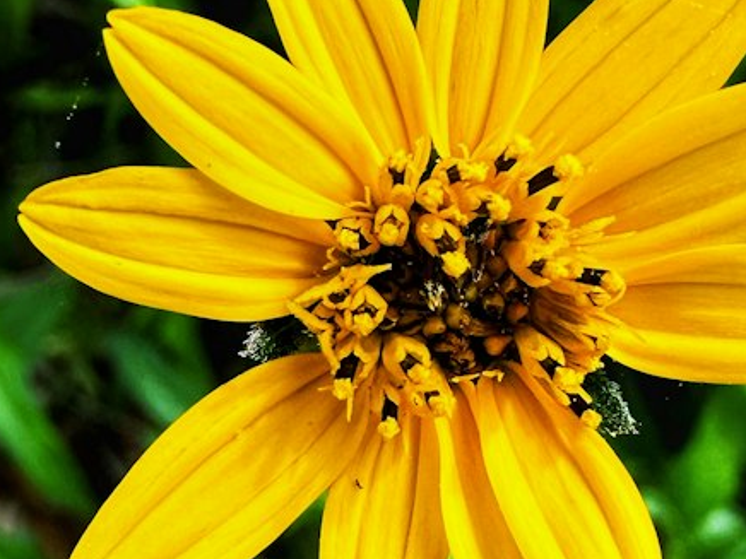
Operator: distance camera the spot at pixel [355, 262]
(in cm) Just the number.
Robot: 11.0
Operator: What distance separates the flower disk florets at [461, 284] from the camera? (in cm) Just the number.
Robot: 11.0
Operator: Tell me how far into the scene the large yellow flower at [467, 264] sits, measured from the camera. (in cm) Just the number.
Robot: 11.0
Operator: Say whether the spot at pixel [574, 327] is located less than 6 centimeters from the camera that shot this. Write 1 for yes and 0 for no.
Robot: 0
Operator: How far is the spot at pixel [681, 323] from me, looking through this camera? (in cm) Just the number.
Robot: 10.8
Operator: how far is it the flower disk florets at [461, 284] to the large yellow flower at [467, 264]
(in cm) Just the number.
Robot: 0.1
